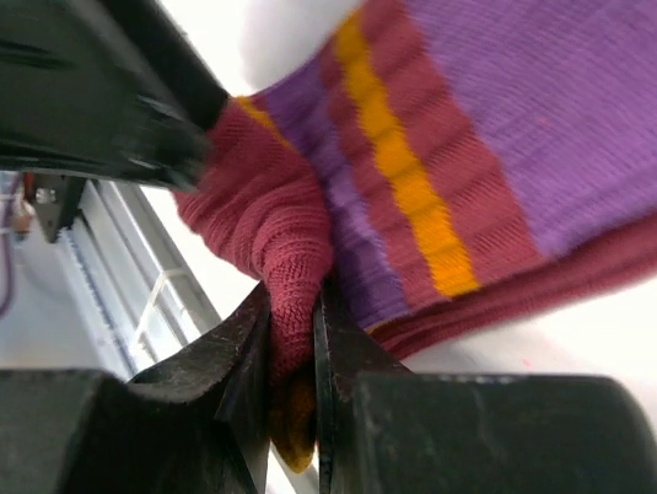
<question>How much distance separates the camera from the point at (326, 329)?</question>
<answer>10 cm.</answer>
<question>How much distance separates the camera from the point at (640, 68)?</question>
<answer>9 cm.</answer>
<question>How much distance separates the camera from the point at (607, 10)?</question>
<answer>9 cm.</answer>
<question>How much distance separates the camera from the point at (200, 322)?</question>
<answer>22 cm.</answer>
<question>How much distance separates the camera from the point at (418, 59)?</question>
<answer>12 cm.</answer>
<question>How much distance separates the camera from the point at (118, 268)?</question>
<answer>27 cm.</answer>
<question>Say the depth of the point at (443, 106).</question>
<answer>11 cm.</answer>
